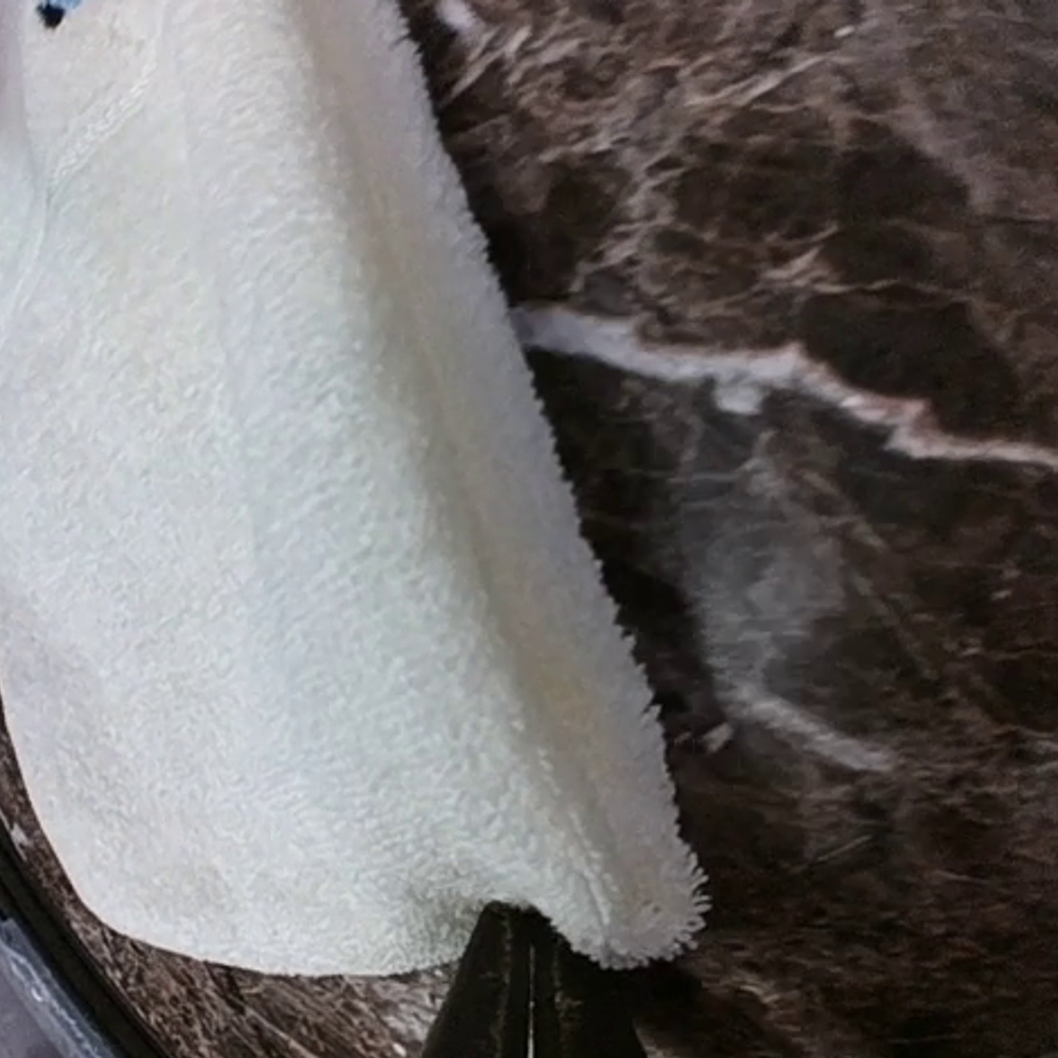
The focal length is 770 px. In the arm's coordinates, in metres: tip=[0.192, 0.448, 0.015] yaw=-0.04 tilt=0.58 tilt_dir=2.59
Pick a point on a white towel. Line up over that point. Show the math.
White towel: at (325, 693)
Spot straight below the gripper: (540, 924)
Error right in the picture ≈ -0.029 m
Error up in the picture ≈ 0.031 m
Picture right, in the arm's axes = (cos(yaw), sin(yaw)) = (cos(-0.04), sin(-0.04)) = (0.999, -0.040)
Picture up, in the arm's axes = (-sin(yaw), cos(yaw)) = (0.040, 0.999)
Move = error right × picture right + error up × picture up = -0.029 × (0.999, -0.040) + 0.031 × (0.040, 0.999) = (-0.028, 0.032) m
Target = tip + move = (0.192, 0.448) + (-0.028, 0.032) = (0.164, 0.480) m
Distance to move = √((-0.028)² + 0.032²) = 0.043 m
Lined up to begin with (within 0.02 m)? 0.043 ≥ 0.02, so no
